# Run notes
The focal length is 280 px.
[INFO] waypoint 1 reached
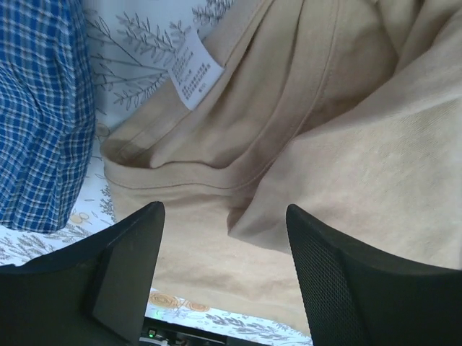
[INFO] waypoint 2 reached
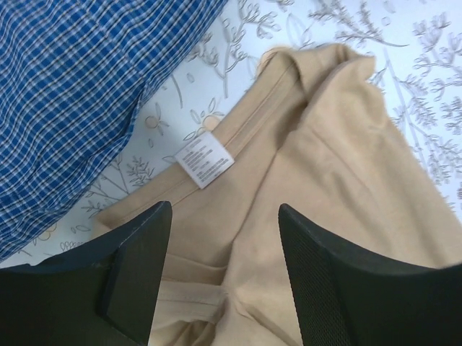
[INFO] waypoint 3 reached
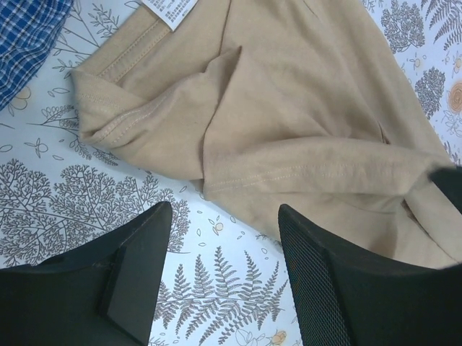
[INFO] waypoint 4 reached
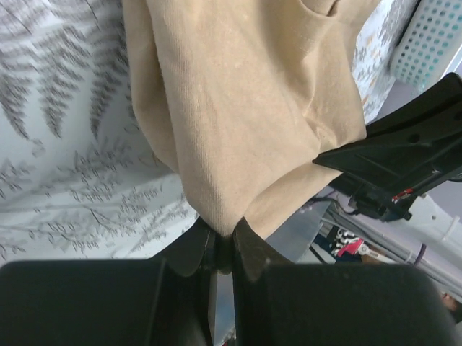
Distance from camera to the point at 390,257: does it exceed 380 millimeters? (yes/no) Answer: Yes.
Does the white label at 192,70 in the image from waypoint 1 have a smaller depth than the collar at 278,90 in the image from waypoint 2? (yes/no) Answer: Yes.
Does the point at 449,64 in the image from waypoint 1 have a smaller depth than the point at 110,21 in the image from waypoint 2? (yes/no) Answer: Yes.
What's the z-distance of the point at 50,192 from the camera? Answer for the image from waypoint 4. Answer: Roughly 136 millimeters.
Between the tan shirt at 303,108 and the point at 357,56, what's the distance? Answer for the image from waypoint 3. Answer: Roughly 86 millimeters.
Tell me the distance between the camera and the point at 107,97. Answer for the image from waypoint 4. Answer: Roughly 132 millimeters.
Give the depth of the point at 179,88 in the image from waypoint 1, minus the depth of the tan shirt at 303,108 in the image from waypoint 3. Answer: -110 millimeters.
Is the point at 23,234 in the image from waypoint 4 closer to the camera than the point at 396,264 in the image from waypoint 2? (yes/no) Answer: No.
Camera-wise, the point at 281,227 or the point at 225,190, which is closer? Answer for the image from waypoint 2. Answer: The point at 281,227.
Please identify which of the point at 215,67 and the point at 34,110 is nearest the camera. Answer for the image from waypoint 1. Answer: The point at 215,67.
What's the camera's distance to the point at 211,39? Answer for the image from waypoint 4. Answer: Roughly 155 millimeters.
